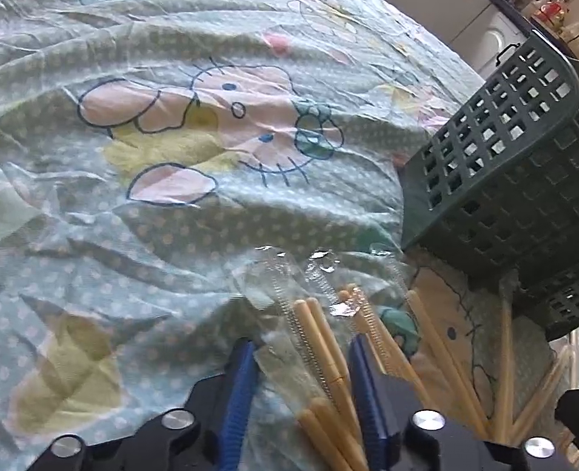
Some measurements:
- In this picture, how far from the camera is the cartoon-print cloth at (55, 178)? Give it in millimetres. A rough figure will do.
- about 111 millimetres
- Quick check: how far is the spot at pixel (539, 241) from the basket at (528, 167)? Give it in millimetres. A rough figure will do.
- about 52 millimetres
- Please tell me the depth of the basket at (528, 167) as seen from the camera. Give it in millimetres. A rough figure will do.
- about 136 millimetres
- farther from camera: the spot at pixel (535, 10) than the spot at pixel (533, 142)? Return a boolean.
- true
